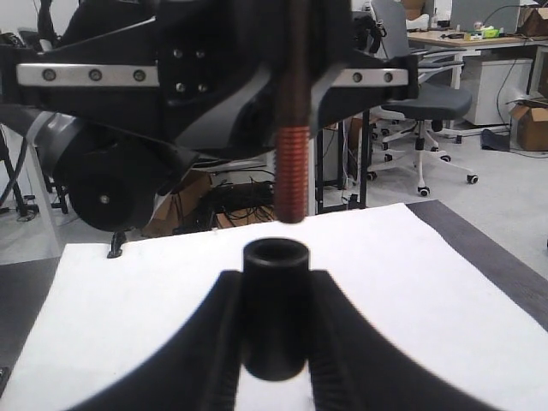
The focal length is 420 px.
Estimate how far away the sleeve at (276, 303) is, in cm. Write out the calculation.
Actual span: about 3.6 cm
Edges: (276, 238), (276, 381)
Span in pixels = 381 - 238 = 143 px
Distance from the camera = focal length * actual span / span in pixels = 420 * 3.6 / 143 = 10.6 cm
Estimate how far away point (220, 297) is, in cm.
9.8
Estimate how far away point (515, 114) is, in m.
3.14
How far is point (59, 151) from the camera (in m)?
0.27
